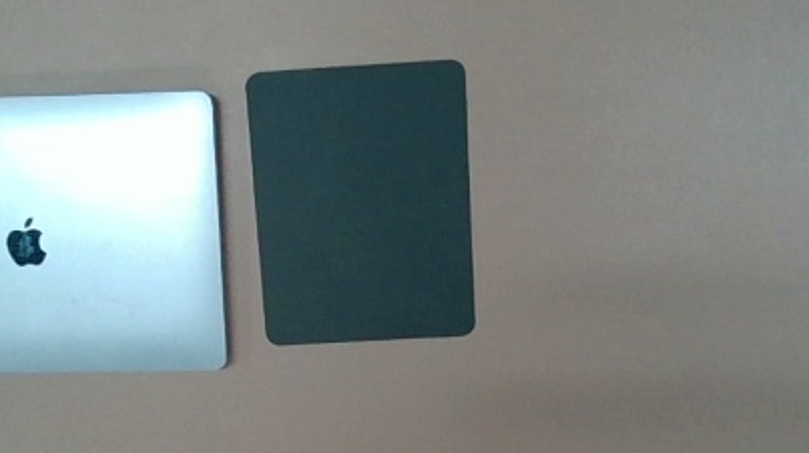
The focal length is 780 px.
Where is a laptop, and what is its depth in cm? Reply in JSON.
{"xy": [37, 233], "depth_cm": 59.5}
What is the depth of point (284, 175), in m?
0.591
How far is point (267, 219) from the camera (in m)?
0.597
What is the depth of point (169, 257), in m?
0.596
